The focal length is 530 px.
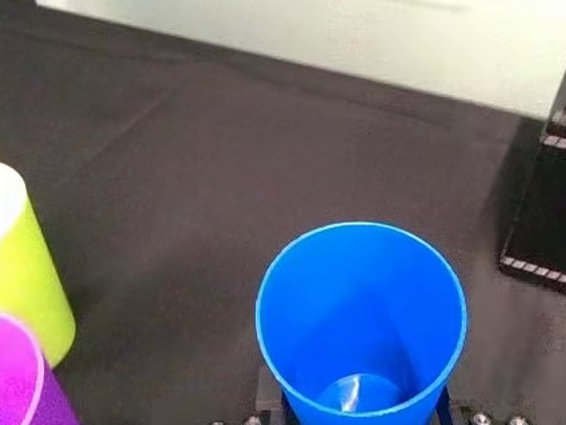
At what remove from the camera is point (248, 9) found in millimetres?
744

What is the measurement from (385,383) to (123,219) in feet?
0.596

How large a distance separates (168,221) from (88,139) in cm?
10.8

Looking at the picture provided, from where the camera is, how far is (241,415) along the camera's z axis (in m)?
0.218

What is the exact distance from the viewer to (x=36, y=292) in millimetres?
213

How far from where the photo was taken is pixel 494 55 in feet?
1.956

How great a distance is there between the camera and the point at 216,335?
0.247 m

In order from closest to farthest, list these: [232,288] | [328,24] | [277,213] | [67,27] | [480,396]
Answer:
[480,396], [232,288], [277,213], [67,27], [328,24]

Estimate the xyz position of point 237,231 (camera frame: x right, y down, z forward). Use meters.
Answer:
(-0.025, 0.010, 0.295)

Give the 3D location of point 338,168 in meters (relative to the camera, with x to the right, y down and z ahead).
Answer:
(0.035, -0.027, 0.327)

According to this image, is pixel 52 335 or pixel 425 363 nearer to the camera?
pixel 425 363

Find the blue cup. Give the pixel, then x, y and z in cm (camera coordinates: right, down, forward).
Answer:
(362, 340), at (2.9, 4.7, 19.0)

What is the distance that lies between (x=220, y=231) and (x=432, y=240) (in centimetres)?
11.7

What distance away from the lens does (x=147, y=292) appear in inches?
10.59

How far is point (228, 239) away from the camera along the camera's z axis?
292 mm

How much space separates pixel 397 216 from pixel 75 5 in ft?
2.758

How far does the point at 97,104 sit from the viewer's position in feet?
1.315

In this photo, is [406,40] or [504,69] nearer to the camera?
[504,69]
